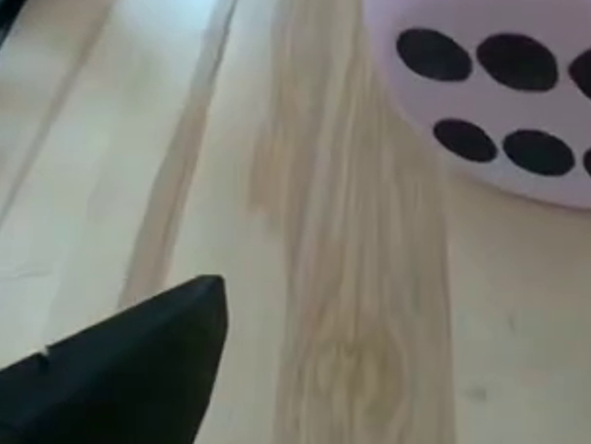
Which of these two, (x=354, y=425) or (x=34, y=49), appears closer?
(x=354, y=425)

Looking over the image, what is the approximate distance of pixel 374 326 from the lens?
0.536 feet

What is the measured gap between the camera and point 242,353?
17.8 centimetres

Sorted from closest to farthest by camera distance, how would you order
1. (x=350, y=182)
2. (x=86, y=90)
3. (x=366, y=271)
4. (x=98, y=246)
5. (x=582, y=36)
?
(x=582, y=36)
(x=366, y=271)
(x=350, y=182)
(x=98, y=246)
(x=86, y=90)

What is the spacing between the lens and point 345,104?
21.4cm

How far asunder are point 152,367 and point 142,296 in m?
0.124

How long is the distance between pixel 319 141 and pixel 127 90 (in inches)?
4.21

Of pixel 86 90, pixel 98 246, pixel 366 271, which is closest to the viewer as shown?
pixel 366 271

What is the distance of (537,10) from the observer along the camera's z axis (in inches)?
4.12

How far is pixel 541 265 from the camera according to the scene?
15.0 cm

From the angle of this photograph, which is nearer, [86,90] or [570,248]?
[570,248]

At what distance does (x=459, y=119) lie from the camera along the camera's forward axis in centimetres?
14.2

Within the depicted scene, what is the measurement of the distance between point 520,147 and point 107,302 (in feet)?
0.451

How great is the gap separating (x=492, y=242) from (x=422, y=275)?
2.0 cm

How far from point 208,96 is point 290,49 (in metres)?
0.036

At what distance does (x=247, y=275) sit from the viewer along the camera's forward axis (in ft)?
0.629

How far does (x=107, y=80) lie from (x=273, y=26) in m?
0.079

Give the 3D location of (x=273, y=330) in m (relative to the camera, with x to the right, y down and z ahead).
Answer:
(-0.005, 0.029, 0.177)

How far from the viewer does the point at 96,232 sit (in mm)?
233

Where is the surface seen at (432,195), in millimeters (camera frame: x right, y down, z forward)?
(39, -7, 177)

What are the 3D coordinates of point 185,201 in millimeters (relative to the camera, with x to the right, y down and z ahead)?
(-36, -7, 222)

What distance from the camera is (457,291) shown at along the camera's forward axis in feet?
0.518

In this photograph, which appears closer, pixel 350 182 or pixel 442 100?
pixel 442 100
